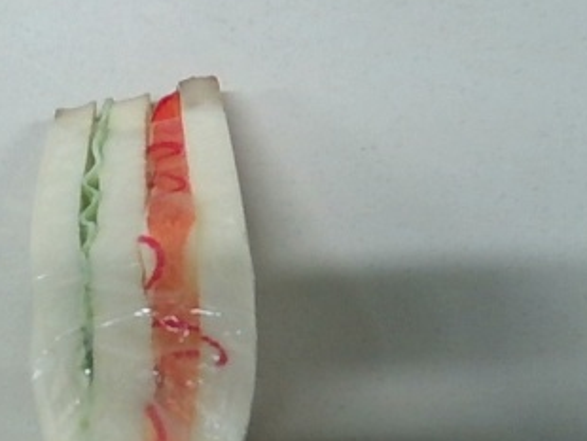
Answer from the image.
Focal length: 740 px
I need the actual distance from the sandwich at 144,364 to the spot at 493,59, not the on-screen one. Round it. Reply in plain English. About 5 in, straight-line.
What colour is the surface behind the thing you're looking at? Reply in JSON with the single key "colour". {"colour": "light grey"}
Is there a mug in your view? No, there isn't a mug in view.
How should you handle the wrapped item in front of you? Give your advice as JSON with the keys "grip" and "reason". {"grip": "Close gently across its outer sides with light force, and lift it slowly.", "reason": "It looks soft and layered, so squeezing hard could crush it or push the filling out."}
